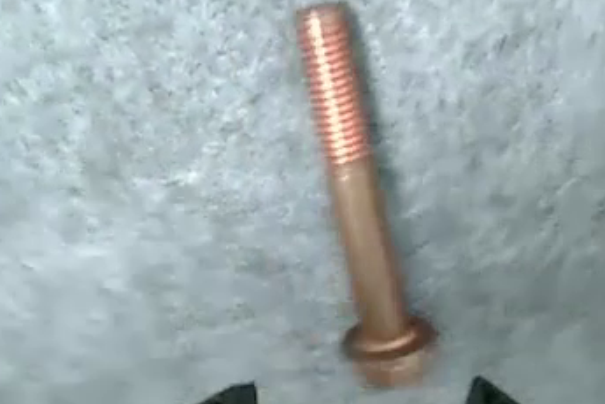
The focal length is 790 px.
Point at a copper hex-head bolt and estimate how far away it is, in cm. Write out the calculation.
Position in the image: (390, 345)
Endpoints: (298, 11), (401, 384)
Size in the image = √((401 − 298)² + (384 − 11)²) = 387 px
Actual size ≈ 7.4 cm
Depth = focal length × actual size / size in the image = 790 × 7.4 / 387 = 15.1 cm
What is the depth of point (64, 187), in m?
0.156
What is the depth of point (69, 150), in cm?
15.3
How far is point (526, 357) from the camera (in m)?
0.174
